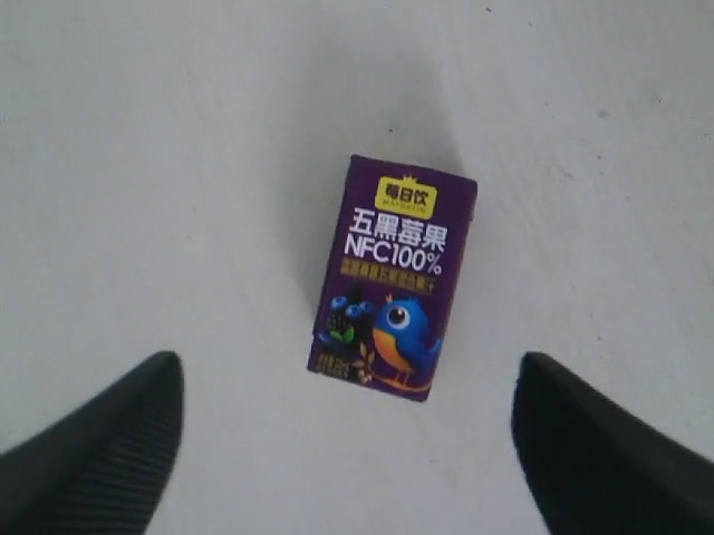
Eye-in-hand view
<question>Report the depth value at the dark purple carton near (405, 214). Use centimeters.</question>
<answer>I'd estimate 21.3 cm.</answer>
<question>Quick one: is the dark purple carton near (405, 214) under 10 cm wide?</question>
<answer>yes</answer>
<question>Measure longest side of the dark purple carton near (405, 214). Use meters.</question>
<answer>Around 0.087 m, longest side.</answer>
